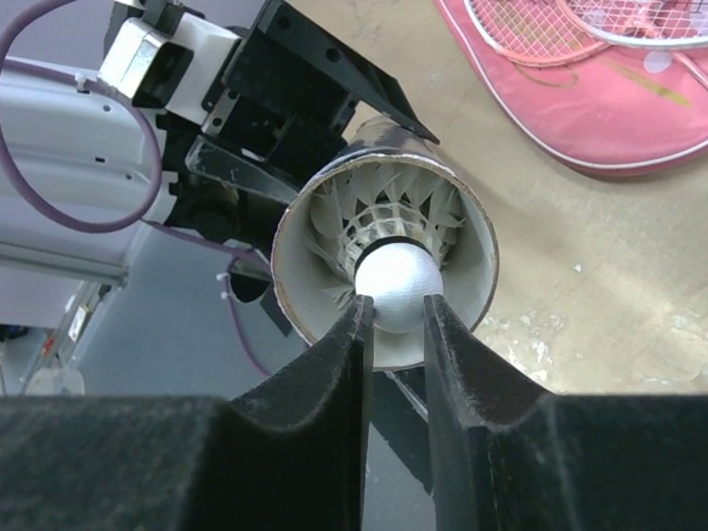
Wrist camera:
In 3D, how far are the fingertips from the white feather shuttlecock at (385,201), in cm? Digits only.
4.5

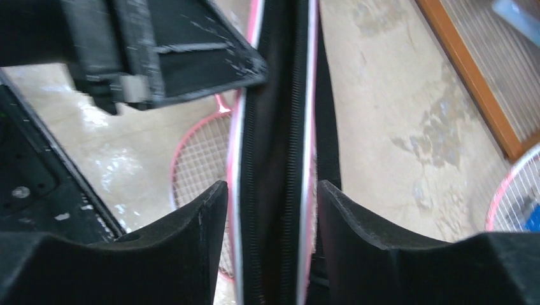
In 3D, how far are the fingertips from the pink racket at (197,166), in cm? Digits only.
22.5

